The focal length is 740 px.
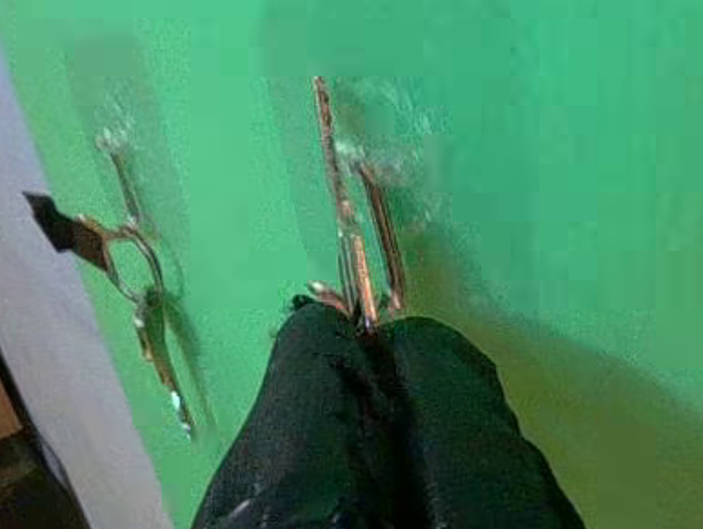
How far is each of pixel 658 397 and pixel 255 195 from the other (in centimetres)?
8.3

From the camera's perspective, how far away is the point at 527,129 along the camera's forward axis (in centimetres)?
8.7

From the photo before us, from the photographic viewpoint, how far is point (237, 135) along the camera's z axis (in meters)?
0.138

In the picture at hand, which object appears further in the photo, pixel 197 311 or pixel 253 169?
pixel 197 311

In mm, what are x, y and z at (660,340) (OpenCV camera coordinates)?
(34, 9, 84)

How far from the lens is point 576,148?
0.271ft

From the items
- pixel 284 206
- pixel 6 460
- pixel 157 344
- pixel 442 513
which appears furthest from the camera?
pixel 6 460

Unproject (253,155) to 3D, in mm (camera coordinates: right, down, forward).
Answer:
(-19, -20, 136)

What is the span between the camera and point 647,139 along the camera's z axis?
7.6 centimetres

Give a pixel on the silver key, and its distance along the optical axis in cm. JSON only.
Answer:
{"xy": [340, 209], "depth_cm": 11.8}

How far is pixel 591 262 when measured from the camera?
8.7 cm

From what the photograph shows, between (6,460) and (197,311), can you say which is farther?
(6,460)

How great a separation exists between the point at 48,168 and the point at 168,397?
92 millimetres

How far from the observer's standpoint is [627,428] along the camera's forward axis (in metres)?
0.093

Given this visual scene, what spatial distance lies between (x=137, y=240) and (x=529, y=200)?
0.133 meters

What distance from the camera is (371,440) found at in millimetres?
71

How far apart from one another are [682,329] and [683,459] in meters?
0.018

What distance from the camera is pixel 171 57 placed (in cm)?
14.7
